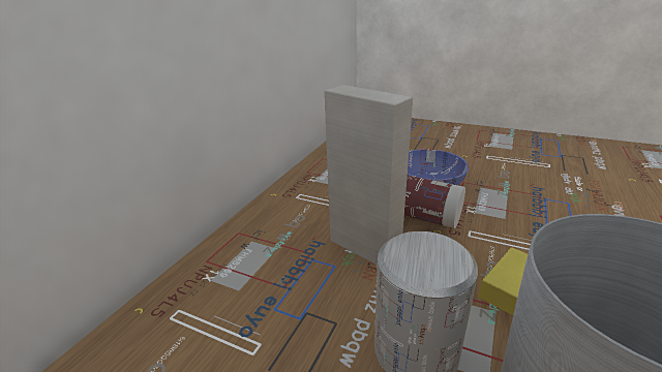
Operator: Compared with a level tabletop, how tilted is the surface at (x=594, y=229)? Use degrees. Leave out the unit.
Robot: 88
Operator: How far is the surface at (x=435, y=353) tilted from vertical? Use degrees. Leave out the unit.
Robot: 0
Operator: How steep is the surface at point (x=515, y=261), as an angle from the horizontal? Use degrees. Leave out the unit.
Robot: 0
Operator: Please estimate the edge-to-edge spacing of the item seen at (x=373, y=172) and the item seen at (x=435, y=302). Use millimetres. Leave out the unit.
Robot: 71
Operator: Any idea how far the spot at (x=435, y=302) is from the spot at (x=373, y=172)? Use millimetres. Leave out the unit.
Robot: 162
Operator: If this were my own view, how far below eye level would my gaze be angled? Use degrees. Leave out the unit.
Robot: 29
